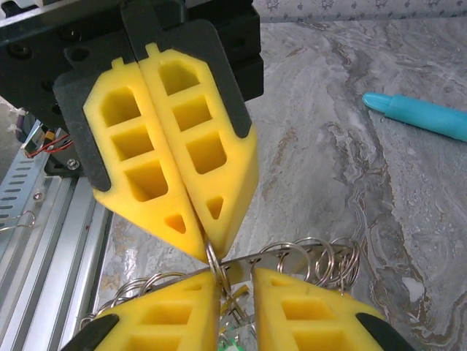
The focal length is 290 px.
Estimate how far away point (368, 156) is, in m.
0.36
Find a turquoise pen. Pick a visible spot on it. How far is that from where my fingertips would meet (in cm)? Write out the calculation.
Where the fingertips would meet: pixel (237, 283), depth: about 9.3 cm
Turquoise pen: pixel (436, 118), depth: about 36.1 cm
Forward = object depth - fingertip depth = 36.1 - 9.3 = 26.8 cm
Right of the fingertips: about 25.8 cm
Down from the fingertips: about -10.8 cm
Straight-line distance = sqrt(forward^2 + right^2 + down^2) = sqrt(26.8^2 + 25.8^2 + (-10.8)^2) = 38.7 cm
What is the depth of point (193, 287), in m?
0.08
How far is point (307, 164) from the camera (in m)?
0.35
